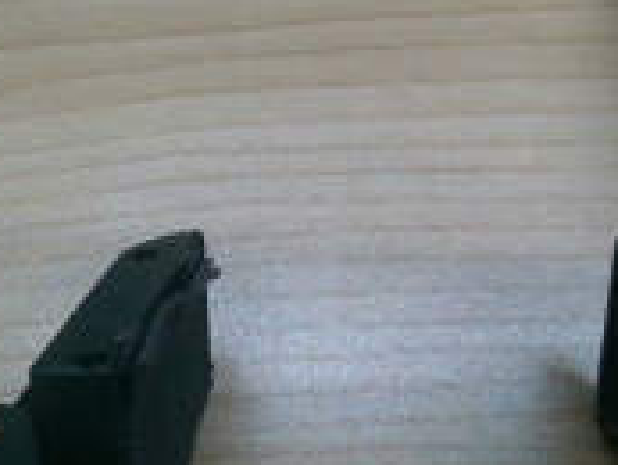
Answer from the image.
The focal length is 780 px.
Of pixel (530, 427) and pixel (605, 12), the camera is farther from pixel (605, 12).
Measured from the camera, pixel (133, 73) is fourteen centimetres away.
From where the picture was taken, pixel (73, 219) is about twelve centimetres away.
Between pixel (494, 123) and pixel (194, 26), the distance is six centimetres.
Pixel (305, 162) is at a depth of thirteen centimetres.
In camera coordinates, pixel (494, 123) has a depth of thirteen centimetres.
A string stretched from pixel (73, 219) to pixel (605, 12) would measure ten centimetres.
